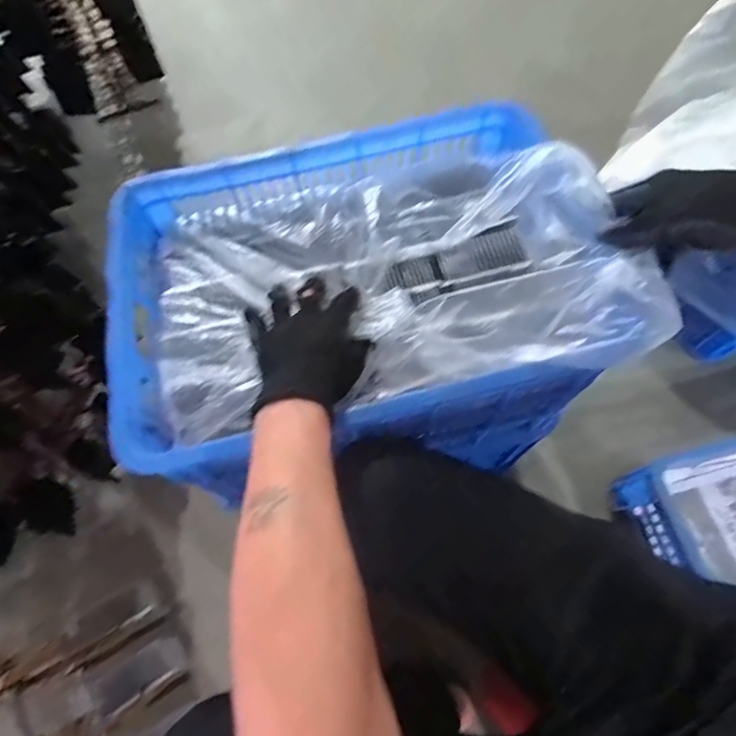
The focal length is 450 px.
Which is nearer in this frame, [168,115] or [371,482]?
[371,482]

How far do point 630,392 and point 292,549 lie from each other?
869 mm

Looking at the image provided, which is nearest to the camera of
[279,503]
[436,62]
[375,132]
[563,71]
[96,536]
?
[279,503]

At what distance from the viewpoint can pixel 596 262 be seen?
0.403 metres

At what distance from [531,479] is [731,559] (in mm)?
333

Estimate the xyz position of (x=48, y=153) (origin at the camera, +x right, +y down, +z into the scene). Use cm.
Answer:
(-77.3, -52.0, 108.1)

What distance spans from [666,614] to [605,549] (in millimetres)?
58

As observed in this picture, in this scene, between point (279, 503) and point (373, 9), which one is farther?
point (373, 9)

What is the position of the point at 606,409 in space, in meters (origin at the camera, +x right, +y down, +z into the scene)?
(0.477, 0.083, 0.893)

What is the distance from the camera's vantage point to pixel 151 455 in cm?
38.2

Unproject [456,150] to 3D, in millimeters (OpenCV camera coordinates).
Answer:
(111, -272, 560)

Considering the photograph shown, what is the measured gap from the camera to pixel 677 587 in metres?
0.360

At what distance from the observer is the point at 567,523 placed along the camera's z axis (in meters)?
0.393

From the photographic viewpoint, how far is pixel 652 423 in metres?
0.889

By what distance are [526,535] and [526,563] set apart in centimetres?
2.3

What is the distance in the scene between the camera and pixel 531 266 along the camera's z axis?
0.466m

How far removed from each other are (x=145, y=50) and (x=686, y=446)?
5.691 ft

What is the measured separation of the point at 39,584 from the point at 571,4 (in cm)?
165.8

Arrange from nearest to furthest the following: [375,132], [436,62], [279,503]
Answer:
[279,503] < [375,132] < [436,62]

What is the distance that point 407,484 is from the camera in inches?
16.32

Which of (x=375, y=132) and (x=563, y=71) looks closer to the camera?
(x=375, y=132)

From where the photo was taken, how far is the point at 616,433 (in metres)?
0.882

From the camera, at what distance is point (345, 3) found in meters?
1.455
